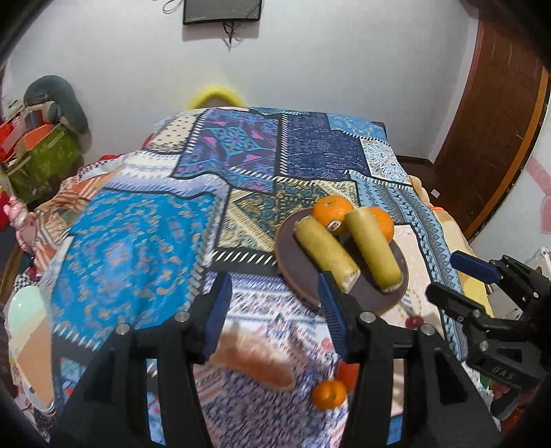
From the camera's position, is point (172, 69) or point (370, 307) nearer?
point (370, 307)

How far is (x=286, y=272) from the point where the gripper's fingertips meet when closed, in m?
0.103

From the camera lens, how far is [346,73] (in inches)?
41.91

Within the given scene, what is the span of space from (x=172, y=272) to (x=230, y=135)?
0.315 meters

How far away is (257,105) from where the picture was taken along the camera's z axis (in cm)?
114.9

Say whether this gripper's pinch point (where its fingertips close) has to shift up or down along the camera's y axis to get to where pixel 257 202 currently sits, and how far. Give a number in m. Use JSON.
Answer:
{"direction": "up", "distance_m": 0.067}

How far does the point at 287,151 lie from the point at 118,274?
0.398 m

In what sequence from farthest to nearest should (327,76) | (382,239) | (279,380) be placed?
(327,76), (382,239), (279,380)

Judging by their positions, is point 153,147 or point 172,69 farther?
point 172,69

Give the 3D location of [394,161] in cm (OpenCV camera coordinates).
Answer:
(30.8, -16.0, 47.4)

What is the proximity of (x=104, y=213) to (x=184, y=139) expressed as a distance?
0.760 feet

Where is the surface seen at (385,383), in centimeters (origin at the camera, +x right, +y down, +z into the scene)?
(3.2, 4.7, 4.2)

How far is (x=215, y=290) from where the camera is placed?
9.6cm

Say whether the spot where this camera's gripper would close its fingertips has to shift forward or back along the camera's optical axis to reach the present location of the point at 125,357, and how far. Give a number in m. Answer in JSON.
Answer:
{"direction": "back", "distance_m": 0.083}

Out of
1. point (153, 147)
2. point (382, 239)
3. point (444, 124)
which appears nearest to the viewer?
point (382, 239)

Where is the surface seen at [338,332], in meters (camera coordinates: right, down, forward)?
(0.026, 0.046, 0.077)

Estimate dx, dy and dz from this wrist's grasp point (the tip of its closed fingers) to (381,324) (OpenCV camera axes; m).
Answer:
(0.042, 0.005, -0.061)

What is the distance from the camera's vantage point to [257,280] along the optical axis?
24.3cm

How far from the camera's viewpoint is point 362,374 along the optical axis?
1.90 inches

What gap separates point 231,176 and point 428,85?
74.42 inches

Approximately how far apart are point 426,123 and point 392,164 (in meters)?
1.668

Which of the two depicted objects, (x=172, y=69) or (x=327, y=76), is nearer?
(x=172, y=69)

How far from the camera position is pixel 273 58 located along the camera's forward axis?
93.5cm

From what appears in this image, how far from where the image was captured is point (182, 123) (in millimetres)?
416

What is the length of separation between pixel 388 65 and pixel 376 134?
1.106m

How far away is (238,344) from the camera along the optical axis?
0.181 metres

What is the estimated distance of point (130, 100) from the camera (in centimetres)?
87.0
